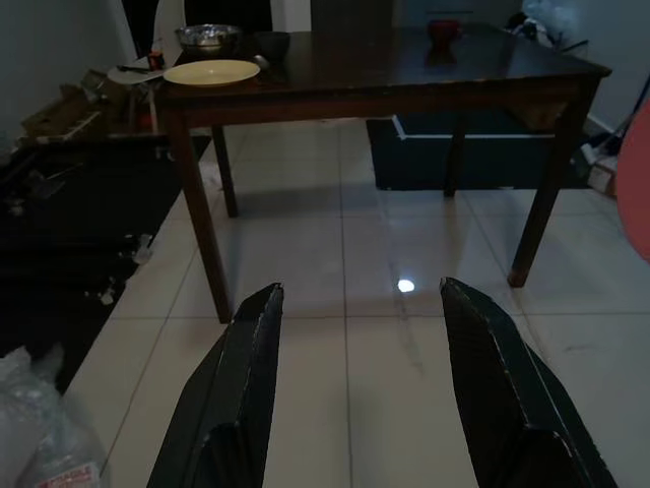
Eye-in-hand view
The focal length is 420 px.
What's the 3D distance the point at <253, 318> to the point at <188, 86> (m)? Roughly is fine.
0.88 meters
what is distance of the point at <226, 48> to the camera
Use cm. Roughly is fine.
100 centimeters
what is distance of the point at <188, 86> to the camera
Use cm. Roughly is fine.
85 centimeters
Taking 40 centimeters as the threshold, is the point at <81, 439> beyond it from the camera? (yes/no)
yes
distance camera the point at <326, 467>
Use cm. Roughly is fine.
87 centimeters
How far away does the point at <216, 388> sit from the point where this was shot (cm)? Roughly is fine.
7 centimeters
